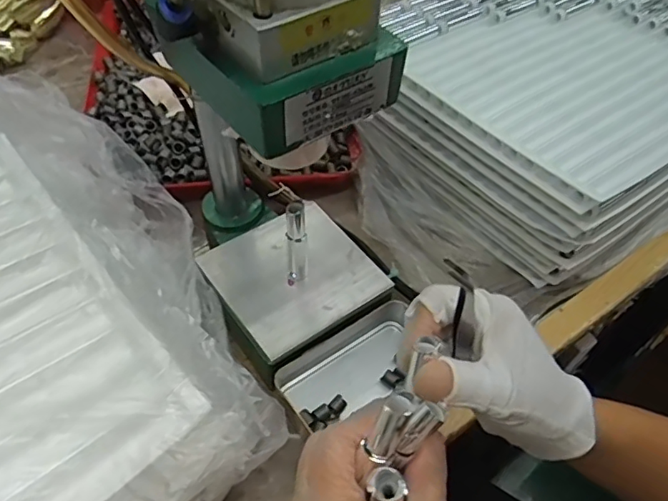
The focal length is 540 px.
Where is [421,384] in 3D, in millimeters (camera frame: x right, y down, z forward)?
(43, 66, 256)

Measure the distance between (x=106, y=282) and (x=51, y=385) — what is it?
7.6 centimetres

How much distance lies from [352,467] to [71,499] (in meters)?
0.142

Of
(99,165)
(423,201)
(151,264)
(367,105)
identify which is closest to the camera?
(367,105)

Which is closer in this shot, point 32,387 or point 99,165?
point 32,387

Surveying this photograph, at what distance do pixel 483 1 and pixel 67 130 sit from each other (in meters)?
0.431

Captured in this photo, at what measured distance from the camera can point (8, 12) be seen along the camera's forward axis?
69.0cm

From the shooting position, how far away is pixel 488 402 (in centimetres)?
25.8

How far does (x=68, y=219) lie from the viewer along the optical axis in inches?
15.54

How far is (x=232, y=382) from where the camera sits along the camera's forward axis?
306 mm

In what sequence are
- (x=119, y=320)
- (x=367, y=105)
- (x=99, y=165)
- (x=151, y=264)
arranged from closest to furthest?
(x=367, y=105), (x=119, y=320), (x=151, y=264), (x=99, y=165)

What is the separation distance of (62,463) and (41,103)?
333 mm

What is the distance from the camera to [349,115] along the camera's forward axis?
0.295m

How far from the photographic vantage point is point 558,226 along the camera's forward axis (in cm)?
42.7

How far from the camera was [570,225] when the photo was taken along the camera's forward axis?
41.7cm

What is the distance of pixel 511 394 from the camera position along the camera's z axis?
260mm

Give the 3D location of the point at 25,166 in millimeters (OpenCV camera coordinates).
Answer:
(-231, -62, 426)

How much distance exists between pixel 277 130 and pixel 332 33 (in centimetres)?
5.4

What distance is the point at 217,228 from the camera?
499 millimetres

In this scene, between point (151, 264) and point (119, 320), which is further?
point (151, 264)

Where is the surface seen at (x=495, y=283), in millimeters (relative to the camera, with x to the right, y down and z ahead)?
(157, 33, 510)

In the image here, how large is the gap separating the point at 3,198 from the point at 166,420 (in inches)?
9.03

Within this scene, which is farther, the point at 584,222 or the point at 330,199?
the point at 330,199
